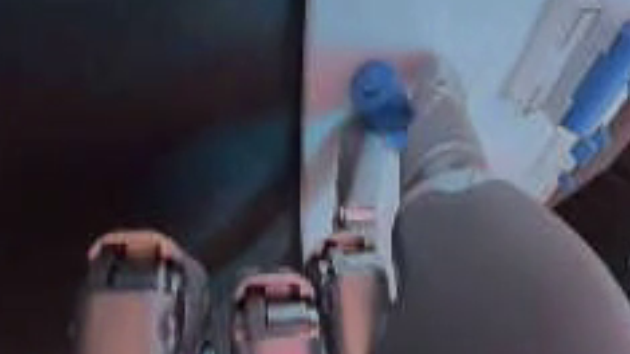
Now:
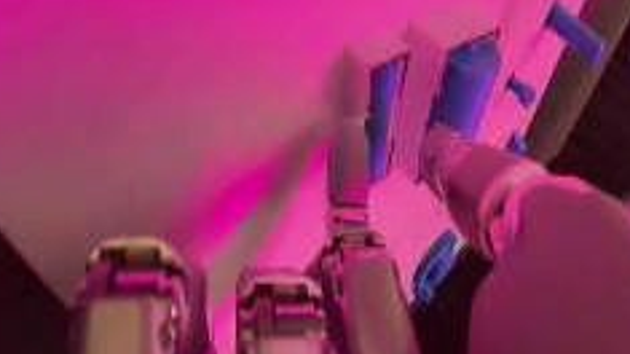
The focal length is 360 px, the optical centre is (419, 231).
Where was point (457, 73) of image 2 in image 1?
[625, 38]
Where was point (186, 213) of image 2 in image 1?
[421, 56]
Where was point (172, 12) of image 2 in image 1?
out of view
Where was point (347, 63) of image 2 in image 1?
out of view
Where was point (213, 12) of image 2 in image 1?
out of view
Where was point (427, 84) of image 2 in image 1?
[600, 38]
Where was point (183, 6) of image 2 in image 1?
out of view
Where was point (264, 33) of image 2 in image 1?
out of view
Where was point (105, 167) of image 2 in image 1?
out of view
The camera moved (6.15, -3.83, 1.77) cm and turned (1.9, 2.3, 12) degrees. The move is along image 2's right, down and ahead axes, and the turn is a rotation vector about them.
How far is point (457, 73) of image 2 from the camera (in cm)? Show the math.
Same point in image 1: (625, 38)
Lens distortion: too large to triangulate
Estimated depth ≈ 13.7 cm
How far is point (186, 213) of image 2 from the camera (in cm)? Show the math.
Same point in image 1: (421, 56)
Lens distortion: too large to triangulate
Estimated depth ≈ 10.2 cm
